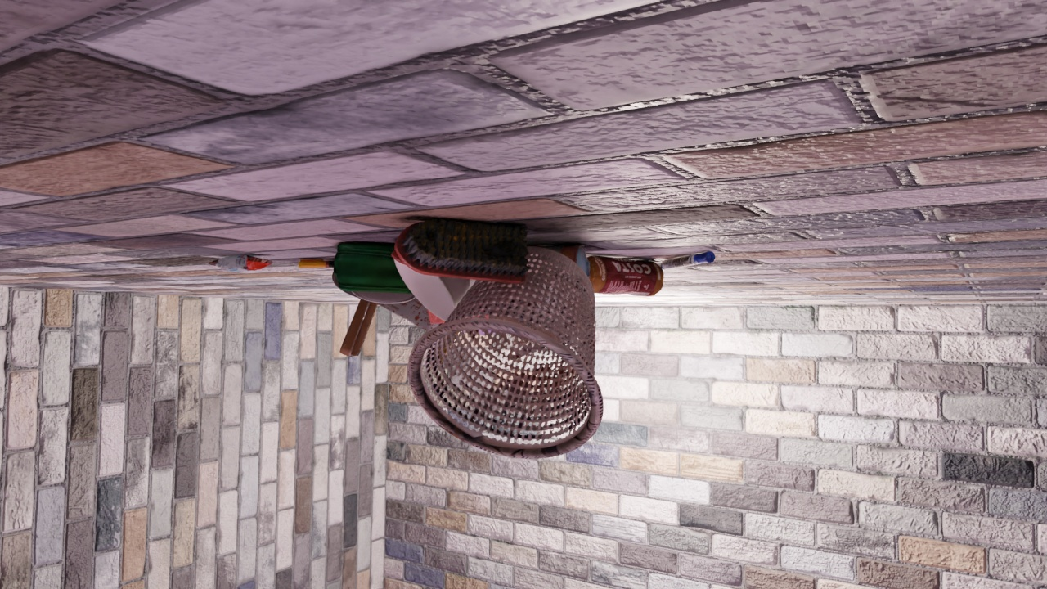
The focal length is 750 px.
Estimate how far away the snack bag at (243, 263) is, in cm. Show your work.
Endpoints: (208, 263), (271, 263)
Actual size: about 10.3 cm
Apparent size = 271 - 208 = 63 px
Depth = focal length * actual size / apparent size = 750 * 10.3 / 63 = 122.6 cm
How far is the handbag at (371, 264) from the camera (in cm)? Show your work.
Endpoints: (333, 279), (402, 280)
Actual size: about 9.7 cm
Apparent size = sqrt((402 - 333)^2 + (280 - 279)^2) = 69 px
Depth = focal length * actual size / apparent size = 750 * 9.7 / 69 = 105.4 cm
